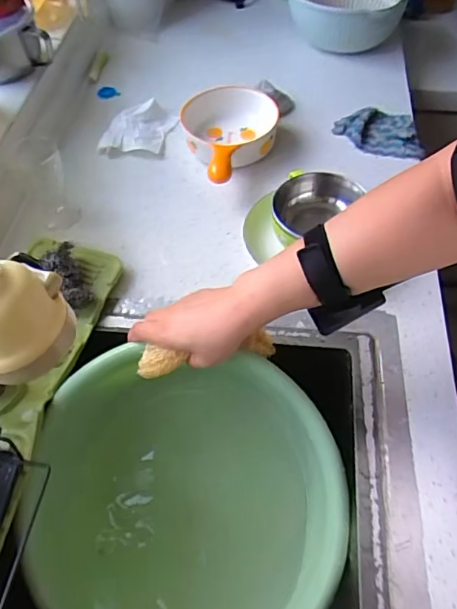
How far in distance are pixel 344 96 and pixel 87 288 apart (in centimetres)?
59.9

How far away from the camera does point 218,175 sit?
68.2cm

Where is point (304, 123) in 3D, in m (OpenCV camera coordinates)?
(0.127, -0.304, 0.856)

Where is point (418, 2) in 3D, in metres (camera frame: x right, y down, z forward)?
(0.406, -0.644, 1.072)

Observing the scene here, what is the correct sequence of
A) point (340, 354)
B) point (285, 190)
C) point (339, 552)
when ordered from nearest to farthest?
1. point (339, 552)
2. point (340, 354)
3. point (285, 190)

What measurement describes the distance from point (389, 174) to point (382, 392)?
0.371m

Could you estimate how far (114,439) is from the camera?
65.3 cm

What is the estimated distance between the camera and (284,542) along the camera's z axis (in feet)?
2.111

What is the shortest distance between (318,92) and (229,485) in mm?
674

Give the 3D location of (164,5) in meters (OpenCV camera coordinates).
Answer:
(-0.140, -0.651, 1.100)

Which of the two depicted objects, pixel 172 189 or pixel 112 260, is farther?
pixel 172 189

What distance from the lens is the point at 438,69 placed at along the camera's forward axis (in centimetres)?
96.4

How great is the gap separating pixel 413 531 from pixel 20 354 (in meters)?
0.393

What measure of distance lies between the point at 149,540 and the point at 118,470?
0.290ft

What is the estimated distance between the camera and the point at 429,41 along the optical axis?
40.43 inches

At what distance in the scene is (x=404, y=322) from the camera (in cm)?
60.3

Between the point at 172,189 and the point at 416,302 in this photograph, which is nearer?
the point at 416,302

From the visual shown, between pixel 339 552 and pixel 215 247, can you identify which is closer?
pixel 339 552

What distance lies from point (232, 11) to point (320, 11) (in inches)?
11.09

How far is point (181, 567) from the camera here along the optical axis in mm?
625

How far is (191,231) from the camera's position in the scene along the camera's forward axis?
713 mm

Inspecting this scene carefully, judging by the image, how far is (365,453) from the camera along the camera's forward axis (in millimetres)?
510

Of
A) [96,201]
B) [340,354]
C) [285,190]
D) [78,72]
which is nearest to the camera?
[340,354]
